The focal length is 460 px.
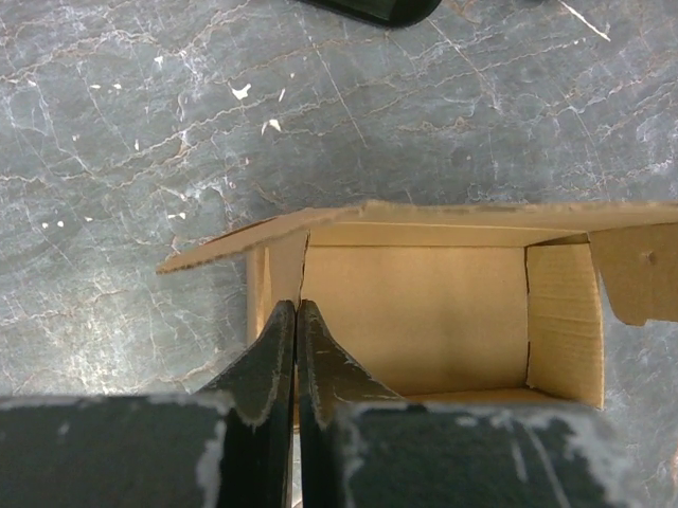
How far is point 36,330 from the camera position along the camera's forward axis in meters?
0.218

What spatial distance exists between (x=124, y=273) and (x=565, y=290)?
9.51 inches

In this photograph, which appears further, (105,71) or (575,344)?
(575,344)

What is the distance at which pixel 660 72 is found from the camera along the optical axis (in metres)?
0.338

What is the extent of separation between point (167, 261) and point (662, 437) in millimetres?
354

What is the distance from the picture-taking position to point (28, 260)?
21.7cm

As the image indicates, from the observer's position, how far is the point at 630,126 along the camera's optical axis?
12.97 inches

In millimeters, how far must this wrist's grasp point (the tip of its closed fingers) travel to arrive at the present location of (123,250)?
130

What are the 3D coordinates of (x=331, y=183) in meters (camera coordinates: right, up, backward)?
(-0.005, 0.040, -0.265)

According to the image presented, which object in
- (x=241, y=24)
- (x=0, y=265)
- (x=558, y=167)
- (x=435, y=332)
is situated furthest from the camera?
(x=558, y=167)

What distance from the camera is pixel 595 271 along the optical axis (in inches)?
9.84

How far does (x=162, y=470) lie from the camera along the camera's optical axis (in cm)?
3.1

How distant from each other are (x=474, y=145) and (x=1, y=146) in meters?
0.264

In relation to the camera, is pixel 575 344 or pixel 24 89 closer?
pixel 24 89

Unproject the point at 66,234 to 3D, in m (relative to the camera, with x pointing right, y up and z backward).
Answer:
(-0.139, 0.010, -0.222)

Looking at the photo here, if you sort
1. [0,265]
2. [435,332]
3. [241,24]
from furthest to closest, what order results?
[435,332] > [241,24] > [0,265]

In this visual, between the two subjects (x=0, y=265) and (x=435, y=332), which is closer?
(x=0, y=265)

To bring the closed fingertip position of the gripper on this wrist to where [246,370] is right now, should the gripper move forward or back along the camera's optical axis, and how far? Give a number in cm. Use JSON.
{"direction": "back", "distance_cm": 6.0}

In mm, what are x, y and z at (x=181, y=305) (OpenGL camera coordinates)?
(-85, -28, -239)

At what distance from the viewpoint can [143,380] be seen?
233mm

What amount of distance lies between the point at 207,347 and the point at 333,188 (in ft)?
0.372

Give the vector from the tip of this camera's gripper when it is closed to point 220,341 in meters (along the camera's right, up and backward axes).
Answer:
(-0.051, -0.029, -0.097)

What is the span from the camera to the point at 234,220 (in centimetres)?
24.7

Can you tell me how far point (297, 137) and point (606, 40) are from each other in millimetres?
229

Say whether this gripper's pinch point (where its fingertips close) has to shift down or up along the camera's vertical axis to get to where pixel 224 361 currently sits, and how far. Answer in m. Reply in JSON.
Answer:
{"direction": "down", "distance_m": 0.040}

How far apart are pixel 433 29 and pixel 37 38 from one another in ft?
0.729

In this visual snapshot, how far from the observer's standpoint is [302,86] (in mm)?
260
